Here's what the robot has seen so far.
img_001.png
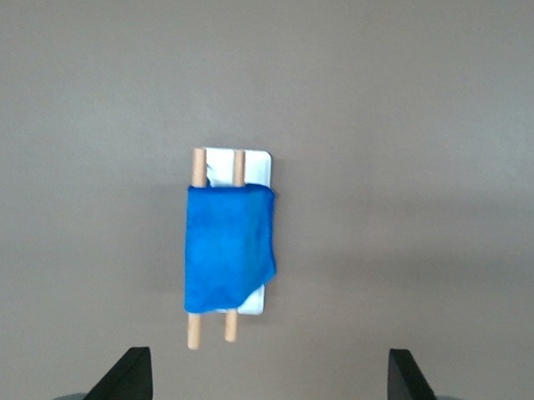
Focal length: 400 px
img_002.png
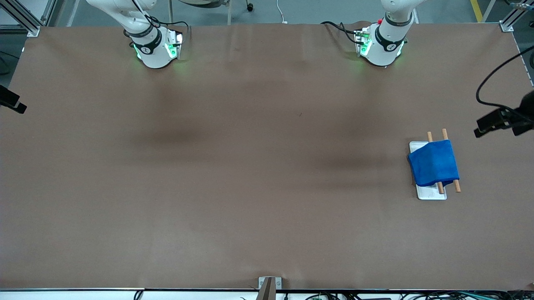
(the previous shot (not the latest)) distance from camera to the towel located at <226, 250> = 48.3 cm
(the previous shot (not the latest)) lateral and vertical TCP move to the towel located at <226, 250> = Left 7.3 cm, up 0.0 cm
